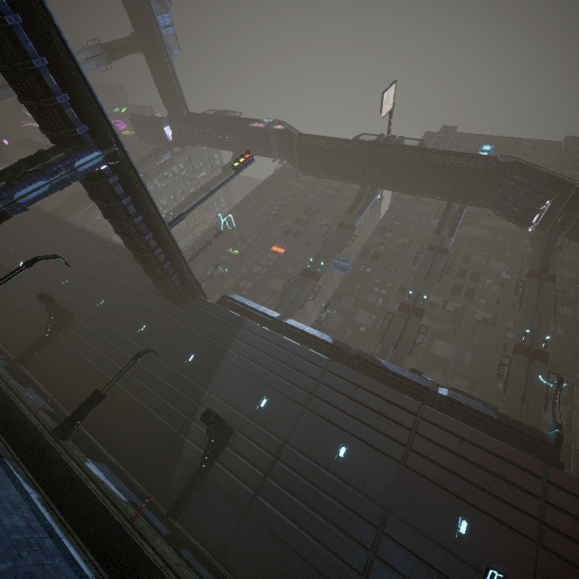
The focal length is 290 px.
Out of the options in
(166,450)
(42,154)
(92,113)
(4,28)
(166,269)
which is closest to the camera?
(4,28)

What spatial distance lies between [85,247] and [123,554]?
32.1 m

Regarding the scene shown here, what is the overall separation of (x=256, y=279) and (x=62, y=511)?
31.9 meters

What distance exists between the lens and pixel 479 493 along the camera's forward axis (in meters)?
14.1

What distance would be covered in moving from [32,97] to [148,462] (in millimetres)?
19738

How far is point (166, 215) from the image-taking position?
139ft

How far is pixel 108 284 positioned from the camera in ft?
90.8

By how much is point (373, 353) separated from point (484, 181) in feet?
71.9

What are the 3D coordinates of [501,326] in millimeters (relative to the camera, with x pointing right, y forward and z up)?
(23301, 31797, -4024)

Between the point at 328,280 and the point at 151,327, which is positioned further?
the point at 328,280

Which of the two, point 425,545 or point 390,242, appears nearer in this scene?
point 425,545

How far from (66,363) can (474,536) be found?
2811cm

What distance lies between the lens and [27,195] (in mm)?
13312

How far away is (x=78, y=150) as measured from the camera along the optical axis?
1520cm

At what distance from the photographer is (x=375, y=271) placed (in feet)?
128

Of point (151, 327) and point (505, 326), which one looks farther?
point (505, 326)

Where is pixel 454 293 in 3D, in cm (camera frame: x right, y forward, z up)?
(2026, 3553, -50)

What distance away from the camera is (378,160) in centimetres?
3550

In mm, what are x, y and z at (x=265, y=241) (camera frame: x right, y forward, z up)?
(-3879, 46844, 7832)

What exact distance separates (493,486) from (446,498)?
235 centimetres

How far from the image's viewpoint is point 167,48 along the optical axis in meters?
45.6

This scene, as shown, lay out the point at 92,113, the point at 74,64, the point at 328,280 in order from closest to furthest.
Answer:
the point at 74,64
the point at 92,113
the point at 328,280

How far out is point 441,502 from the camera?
14273 millimetres
